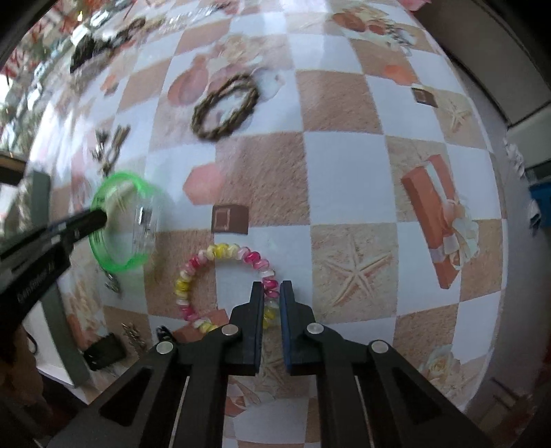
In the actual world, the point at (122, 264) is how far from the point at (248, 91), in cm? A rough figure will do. 18 centimeters
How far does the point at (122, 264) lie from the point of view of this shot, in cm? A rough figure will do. 15 centimeters
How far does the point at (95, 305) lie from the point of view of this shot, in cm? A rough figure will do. 15 centimeters
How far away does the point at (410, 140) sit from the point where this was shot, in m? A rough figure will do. 0.13 meters
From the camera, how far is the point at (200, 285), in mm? 140 millimeters
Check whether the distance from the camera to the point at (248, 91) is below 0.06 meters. No
